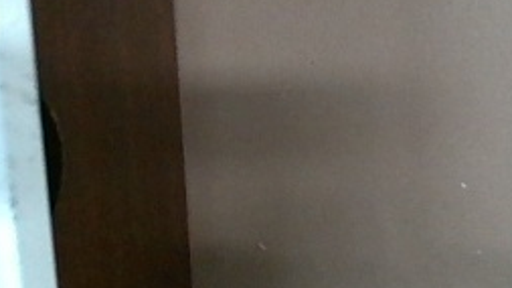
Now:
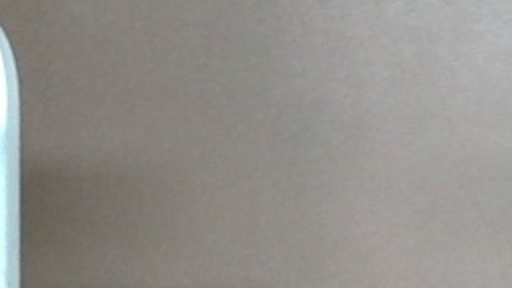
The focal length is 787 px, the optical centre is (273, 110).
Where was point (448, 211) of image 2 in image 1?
out of view
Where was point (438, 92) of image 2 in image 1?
out of view
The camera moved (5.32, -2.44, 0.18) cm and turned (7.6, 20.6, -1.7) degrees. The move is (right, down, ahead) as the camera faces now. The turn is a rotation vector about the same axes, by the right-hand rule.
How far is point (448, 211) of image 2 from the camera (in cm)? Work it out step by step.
Match in image 1: out of view, so can't triangulate
Depth by eye: about 28.6 cm
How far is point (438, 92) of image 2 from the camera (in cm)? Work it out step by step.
Match in image 1: out of view, so can't triangulate
Depth by eye: about 28.5 cm
